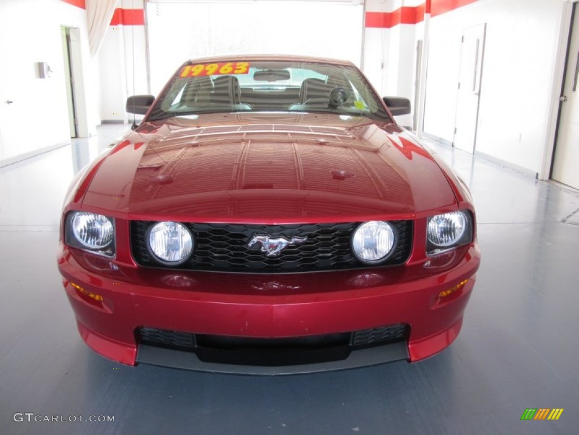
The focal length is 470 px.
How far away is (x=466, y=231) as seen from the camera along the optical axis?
157cm

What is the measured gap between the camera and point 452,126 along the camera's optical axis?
847 centimetres

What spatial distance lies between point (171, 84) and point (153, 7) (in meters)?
10.2

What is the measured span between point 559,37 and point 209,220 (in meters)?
5.35

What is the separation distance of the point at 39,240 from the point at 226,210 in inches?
98.4

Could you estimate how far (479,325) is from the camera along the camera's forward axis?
2.15m

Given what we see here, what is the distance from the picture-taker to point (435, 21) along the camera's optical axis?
934cm

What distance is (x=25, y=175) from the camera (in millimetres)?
5582

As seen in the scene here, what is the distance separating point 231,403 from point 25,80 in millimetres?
6780

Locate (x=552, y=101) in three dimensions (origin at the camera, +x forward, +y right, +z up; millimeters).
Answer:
(5289, 2968, 1313)

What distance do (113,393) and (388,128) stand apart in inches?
63.5

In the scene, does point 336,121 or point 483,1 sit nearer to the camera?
point 336,121

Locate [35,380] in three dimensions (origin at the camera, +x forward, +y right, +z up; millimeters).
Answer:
(1719, -933, -597)

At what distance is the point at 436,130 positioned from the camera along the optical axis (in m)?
9.33

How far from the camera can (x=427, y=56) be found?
9.48m

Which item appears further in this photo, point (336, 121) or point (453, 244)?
point (336, 121)

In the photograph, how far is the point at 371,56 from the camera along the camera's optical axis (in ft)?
40.0

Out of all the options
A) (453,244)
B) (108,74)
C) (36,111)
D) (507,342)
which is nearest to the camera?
(453,244)

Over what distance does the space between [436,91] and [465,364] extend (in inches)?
328

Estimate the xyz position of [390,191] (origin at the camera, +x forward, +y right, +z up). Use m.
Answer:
(1.46, 0.32, 0.08)

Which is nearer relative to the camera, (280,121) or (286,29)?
(280,121)

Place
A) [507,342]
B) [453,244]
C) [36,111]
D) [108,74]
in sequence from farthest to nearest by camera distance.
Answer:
[108,74] > [36,111] > [507,342] > [453,244]

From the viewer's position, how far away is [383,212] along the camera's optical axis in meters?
1.37
